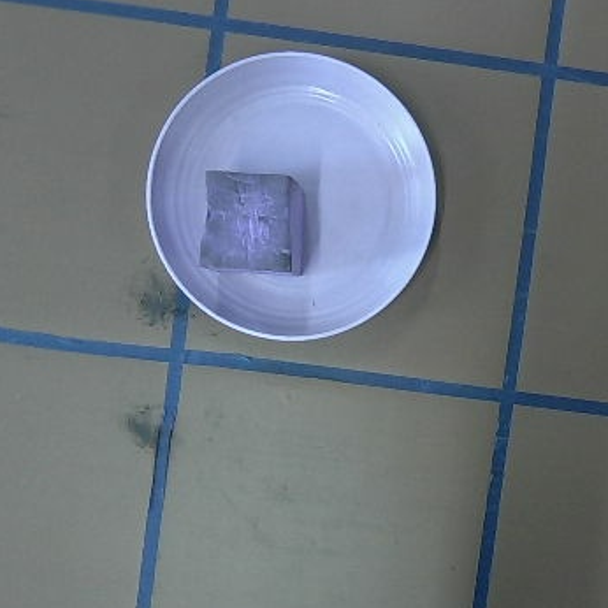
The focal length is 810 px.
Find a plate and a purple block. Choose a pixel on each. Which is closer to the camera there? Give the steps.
Plate: pixel (301, 115), depth ≈ 58.1 cm
Purple block: pixel (253, 211), depth ≈ 52.3 cm
Depths: 52.3 < 58.1
Answer: purple block
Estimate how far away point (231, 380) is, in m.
0.58
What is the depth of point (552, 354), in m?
0.59
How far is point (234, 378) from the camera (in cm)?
58.5
